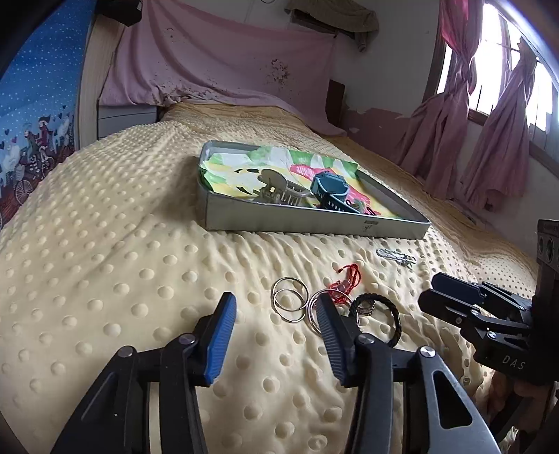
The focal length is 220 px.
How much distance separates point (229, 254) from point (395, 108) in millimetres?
1623

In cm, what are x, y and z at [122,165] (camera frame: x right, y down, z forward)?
(-22.3, -11.3, 23.9)

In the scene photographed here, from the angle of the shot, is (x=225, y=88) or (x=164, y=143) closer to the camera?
(x=164, y=143)

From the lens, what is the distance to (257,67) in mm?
1239

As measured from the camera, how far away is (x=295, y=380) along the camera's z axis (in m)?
0.112

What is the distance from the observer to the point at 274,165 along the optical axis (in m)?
0.390

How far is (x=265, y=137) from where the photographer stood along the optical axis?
0.690 metres

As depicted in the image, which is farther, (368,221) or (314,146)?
(314,146)

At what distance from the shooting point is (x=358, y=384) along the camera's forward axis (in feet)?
0.202

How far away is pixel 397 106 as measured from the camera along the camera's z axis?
3.634 ft

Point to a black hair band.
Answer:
(379, 314)

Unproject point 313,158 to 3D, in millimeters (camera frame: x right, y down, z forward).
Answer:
(80, -181, 431)

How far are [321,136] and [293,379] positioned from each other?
1.568m

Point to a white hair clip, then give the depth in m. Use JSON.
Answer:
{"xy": [397, 257], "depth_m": 0.235}

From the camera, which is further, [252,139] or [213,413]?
[252,139]

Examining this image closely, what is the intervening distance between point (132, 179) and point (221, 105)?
115.2cm

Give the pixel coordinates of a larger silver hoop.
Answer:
(310, 310)

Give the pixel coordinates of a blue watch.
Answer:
(330,190)

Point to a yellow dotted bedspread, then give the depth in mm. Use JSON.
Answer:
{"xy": [105, 272], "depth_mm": 113}

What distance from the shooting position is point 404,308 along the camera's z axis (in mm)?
173

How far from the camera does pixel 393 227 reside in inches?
10.14

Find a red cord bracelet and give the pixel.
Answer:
(348, 281)
